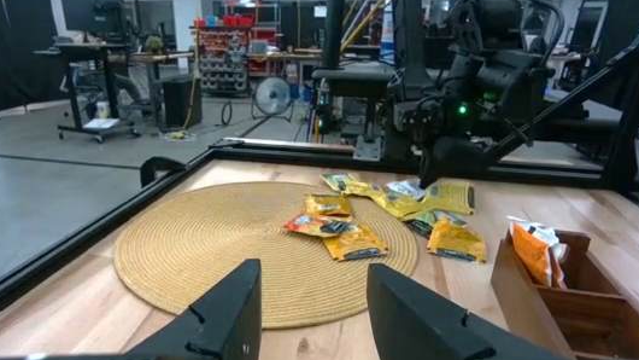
From the fingertips, the distance to the brown tray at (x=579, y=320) comes to 31.6 centimetres.
